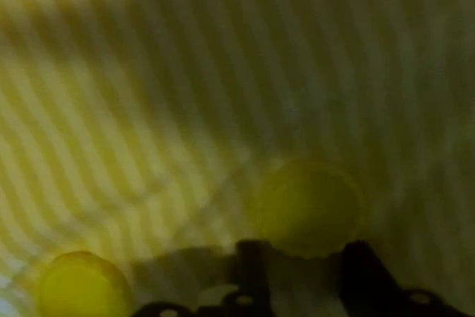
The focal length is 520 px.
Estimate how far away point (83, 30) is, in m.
0.138
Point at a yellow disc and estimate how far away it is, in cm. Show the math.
Position in the image: (308, 204)
Edges: (258, 192), (361, 227)
Apparent size = sqrt((361 - 258)^2 + (227 - 192)^2) = 109 px
Actual size ≈ 3.2 cm
Distance = focal length * actual size / apparent size = 520 * 3.2 / 109 = 15.3 cm
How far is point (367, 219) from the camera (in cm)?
15.3
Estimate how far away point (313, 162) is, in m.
0.148
